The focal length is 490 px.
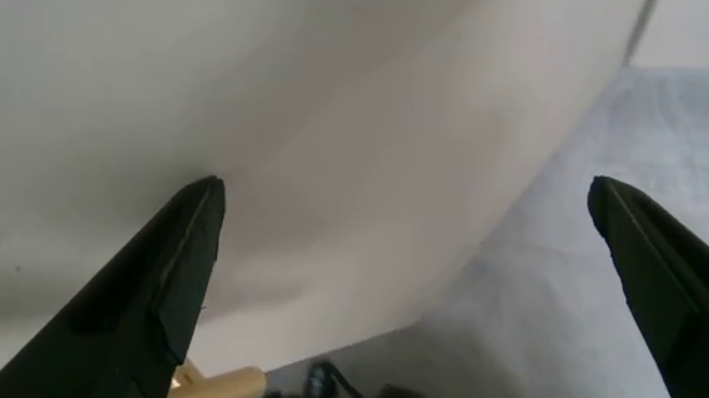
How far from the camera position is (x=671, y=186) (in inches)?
24.46

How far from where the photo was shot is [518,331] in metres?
0.657

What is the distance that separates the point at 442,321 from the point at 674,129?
0.410m

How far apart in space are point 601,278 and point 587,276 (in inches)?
0.65

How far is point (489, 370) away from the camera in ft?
2.173

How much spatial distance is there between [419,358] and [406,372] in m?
0.028

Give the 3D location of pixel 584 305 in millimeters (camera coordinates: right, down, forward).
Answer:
(307, 142, 634)

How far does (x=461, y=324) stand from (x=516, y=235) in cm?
14.9

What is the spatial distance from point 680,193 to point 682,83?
151 millimetres

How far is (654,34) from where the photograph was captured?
47.5cm

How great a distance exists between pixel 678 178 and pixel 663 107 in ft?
0.327

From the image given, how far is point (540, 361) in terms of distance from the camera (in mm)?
641

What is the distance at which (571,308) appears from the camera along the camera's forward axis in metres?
0.639

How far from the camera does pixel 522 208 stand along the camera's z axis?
687mm

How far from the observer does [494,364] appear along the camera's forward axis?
2.169ft

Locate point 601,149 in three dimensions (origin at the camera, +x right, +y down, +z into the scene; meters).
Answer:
(0.342, -0.069, 0.658)

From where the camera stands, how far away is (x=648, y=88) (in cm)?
64.7

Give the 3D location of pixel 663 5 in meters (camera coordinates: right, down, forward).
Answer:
(0.278, -0.174, 0.423)
